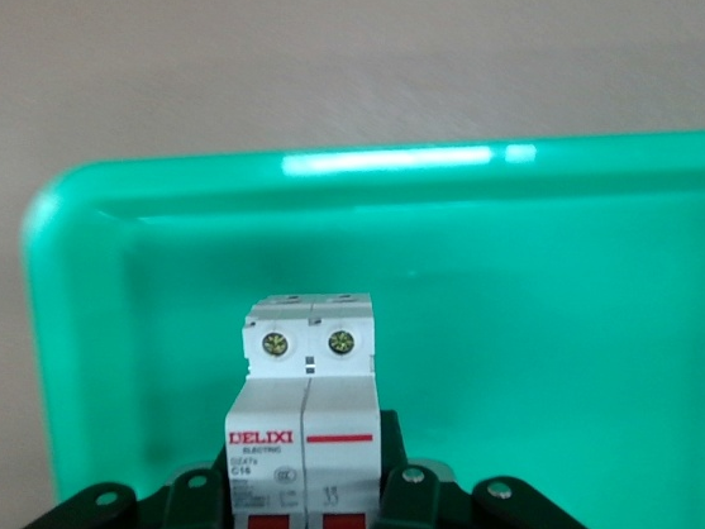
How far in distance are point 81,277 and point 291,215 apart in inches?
3.59

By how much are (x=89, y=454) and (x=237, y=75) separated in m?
0.174

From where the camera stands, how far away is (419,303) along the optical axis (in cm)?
22.5

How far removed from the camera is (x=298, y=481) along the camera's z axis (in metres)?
0.119

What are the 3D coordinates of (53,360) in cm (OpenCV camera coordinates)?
(-12.2, 3.9, 19.8)

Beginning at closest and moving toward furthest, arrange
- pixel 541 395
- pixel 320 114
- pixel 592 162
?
pixel 592 162 → pixel 320 114 → pixel 541 395

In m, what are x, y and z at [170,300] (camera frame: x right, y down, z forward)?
(-0.083, 0.016, 0.223)

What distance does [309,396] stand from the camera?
0.127 m

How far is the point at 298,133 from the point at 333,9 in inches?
2.12

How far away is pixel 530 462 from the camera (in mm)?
237

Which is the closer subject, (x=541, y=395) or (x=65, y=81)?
(x=65, y=81)

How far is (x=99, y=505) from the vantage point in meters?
0.105

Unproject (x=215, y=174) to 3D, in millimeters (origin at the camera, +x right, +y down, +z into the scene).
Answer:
(-53, -35, 190)

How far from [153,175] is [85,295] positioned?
0.061 m

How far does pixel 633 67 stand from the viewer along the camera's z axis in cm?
21.1

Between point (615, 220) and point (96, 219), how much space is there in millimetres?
226

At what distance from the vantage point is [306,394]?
0.128 m

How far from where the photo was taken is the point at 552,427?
23.5 cm

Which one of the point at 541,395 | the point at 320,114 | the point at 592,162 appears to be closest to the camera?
the point at 592,162

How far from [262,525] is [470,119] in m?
0.174

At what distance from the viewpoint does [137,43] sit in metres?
0.206

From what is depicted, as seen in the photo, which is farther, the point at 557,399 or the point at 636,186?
the point at 557,399
